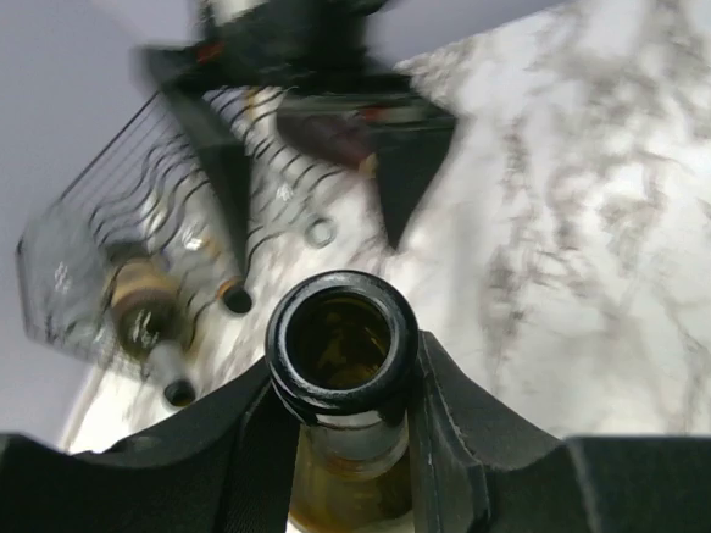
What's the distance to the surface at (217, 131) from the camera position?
roughly 22.0 cm
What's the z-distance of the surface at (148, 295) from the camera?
roughly 54.3 cm
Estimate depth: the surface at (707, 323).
roughly 30.5 cm
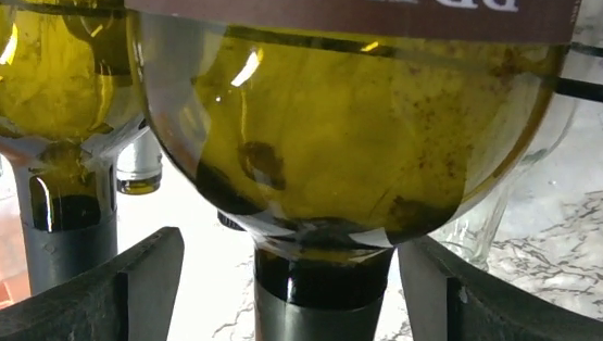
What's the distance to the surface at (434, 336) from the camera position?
roughly 10.9 cm
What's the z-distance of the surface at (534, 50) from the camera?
roughly 6.2 cm
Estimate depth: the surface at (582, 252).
roughly 20.5 cm
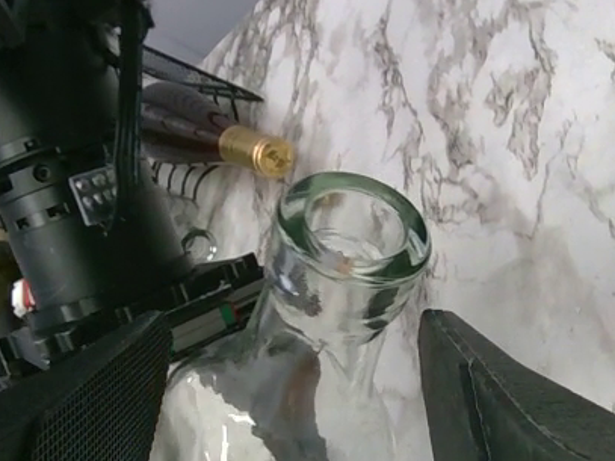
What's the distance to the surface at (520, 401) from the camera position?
roughly 9.0 cm
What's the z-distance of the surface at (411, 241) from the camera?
roughly 12.4 cm
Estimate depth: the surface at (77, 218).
roughly 22.4 cm
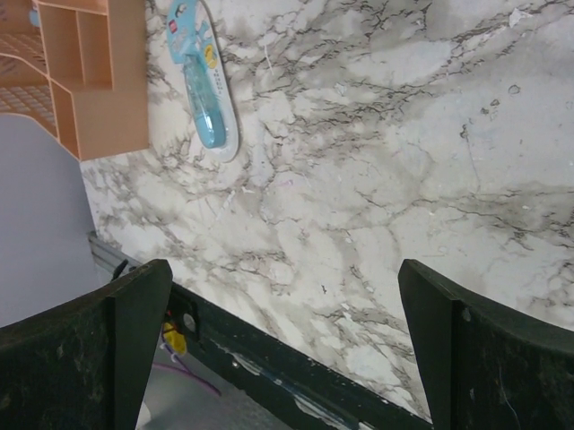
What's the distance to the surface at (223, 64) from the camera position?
roughly 37.6 cm
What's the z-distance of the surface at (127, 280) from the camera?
roughly 11.6 cm
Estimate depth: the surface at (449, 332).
roughly 9.9 cm
